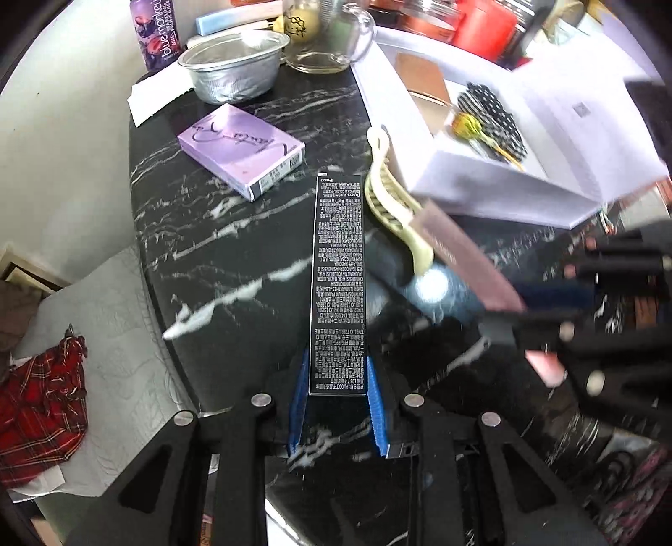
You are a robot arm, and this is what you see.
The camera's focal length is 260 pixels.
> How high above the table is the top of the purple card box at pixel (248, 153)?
About 1.7 cm
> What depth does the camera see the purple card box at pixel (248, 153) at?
About 14.2 cm
